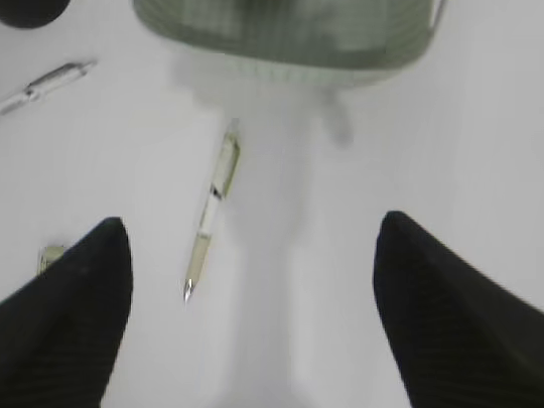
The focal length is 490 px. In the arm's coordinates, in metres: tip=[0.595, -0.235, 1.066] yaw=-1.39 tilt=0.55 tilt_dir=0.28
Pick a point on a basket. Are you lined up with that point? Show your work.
Basket: pixel (359, 19)
Going straight down, the gripper lands at: (270, 219)
Offset right in the image ≈ 0.076 m
Offset up in the image ≈ 0.163 m
Image right, in the arm's axes = (cos(yaw), sin(yaw)) = (cos(-1.39), sin(-1.39)) = (0.180, -0.984)
Image up, in the arm's axes = (-sin(yaw), cos(yaw)) = (0.984, 0.180)
Move = offset right * image right + offset up * image up = 0.076 * (0.180, -0.984) + 0.163 * (0.984, 0.180) = (0.174, -0.045) m
New position = tip + move = (0.595, -0.235) + (0.174, -0.045) = (0.769, -0.280) m
Distance to move = sqrt(0.174^2 + (-0.045)^2) = 0.180 m
Lined up (within 0.02 m)? 0.180 >= 0.02, so no
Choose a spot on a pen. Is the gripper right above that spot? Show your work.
Pen: pixel (229, 156)
Going straight down, the gripper lands at: (270, 219)
Offset right in the image ≈ -0.032 m
Offset up in the image ≈ 0.051 m
Image right, in the arm's axes = (cos(yaw), sin(yaw)) = (cos(-1.39), sin(-1.39)) = (0.180, -0.984)
Image up, in the arm's axes = (-sin(yaw), cos(yaw)) = (0.984, 0.180)
Move = offset right * image right + offset up * image up = -0.032 * (0.180, -0.984) + 0.051 * (0.984, 0.180) = (0.044, 0.041) m
New position = tip + move = (0.595, -0.235) + (0.044, 0.041) = (0.639, -0.194) m
Distance to move = sqrt(0.044^2 + 0.041^2) = 0.060 m
Lined up (within 0.02 m)? 0.060 >= 0.02, so no
